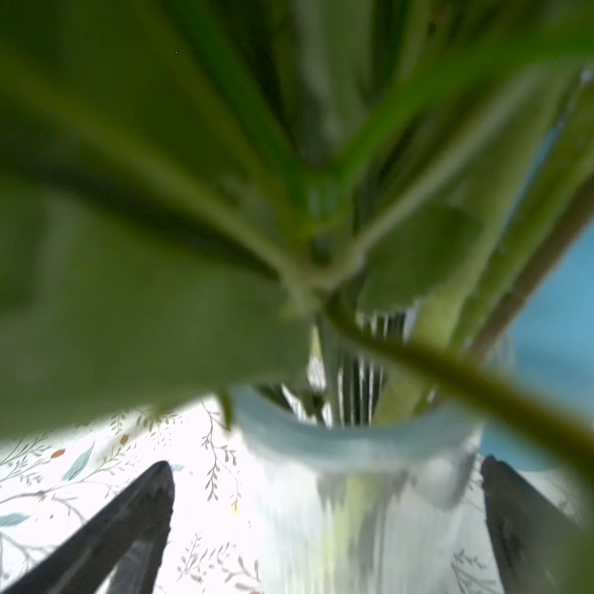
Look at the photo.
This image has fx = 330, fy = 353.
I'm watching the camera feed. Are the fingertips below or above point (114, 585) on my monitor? above
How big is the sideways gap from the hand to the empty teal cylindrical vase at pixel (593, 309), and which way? right: 13.6 cm
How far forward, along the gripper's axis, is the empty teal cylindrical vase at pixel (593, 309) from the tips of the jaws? approximately 8.4 cm
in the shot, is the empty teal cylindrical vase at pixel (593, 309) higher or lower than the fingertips higher
